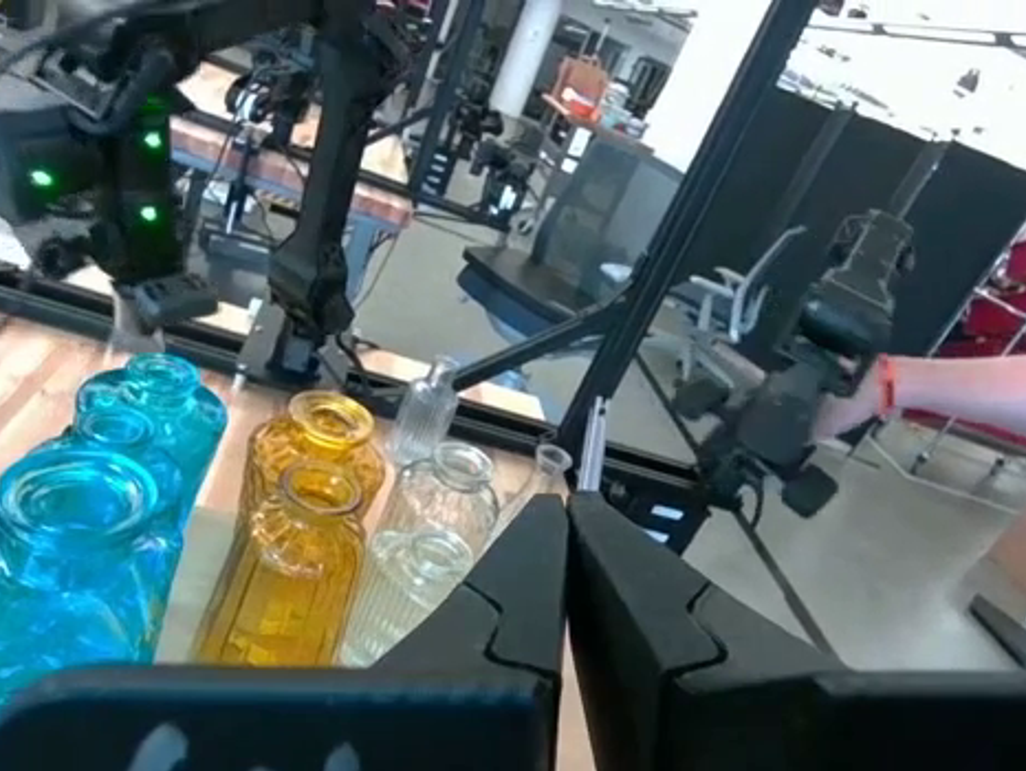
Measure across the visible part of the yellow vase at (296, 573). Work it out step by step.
Real size: about 5.5 cm
Endpoints: (231, 551), (352, 592)
Size in pixels = sqrt((352 - 231)^2 + (592 - 551)^2) = 128 px
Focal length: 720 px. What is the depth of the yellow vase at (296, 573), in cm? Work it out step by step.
Depth = focal length * real size / size in pixels = 720 * 5.5 / 128 = 30.9 cm
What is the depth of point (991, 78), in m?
3.724
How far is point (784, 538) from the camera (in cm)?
293.2
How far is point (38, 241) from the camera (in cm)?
50.2
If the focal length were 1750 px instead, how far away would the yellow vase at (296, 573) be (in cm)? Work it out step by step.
Depth = focal length * real size / size in pixels = 1750 * 5.5 / 128 = 75.2 cm
